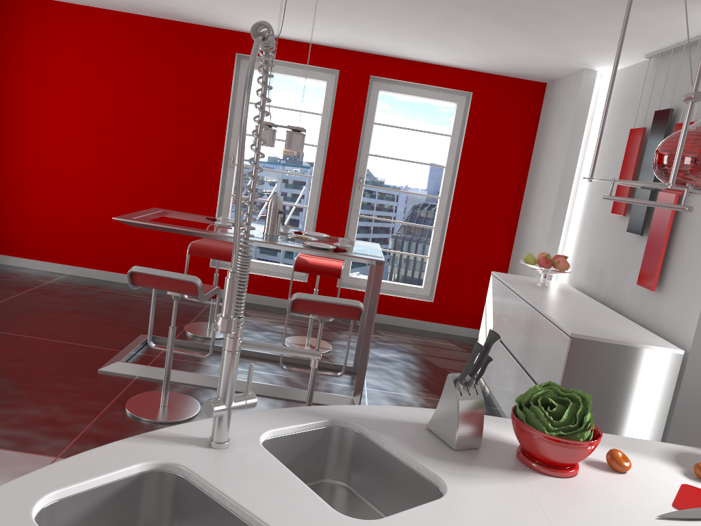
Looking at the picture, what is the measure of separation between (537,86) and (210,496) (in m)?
5.51

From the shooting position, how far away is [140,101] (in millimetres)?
5872

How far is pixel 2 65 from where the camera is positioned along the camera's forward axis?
5818 mm

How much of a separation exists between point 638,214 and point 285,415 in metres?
3.17

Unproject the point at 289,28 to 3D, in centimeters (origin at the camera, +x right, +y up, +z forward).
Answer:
(-53, 202, 524)

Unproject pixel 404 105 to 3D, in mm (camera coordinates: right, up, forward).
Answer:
(538, 1559, 5996)

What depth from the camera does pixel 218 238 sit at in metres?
3.80

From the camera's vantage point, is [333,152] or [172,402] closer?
[172,402]

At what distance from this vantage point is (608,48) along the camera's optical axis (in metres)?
4.17

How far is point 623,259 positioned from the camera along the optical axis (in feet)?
13.7

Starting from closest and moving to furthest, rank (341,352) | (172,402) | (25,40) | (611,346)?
(611,346) → (172,402) → (341,352) → (25,40)

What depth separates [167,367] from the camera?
348 cm

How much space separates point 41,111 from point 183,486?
18.5 ft

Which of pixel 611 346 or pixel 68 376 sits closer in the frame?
pixel 611 346

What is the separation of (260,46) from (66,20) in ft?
18.1

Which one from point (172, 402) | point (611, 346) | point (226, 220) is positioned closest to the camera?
point (611, 346)

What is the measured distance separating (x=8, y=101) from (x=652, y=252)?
579cm

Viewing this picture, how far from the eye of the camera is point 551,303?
3.92 metres

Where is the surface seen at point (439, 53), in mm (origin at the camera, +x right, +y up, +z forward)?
(776, 1817, 5275)

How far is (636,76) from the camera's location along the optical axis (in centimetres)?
442

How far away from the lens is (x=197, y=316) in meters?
5.44

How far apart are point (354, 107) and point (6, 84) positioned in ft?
11.0

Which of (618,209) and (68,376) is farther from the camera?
(618,209)
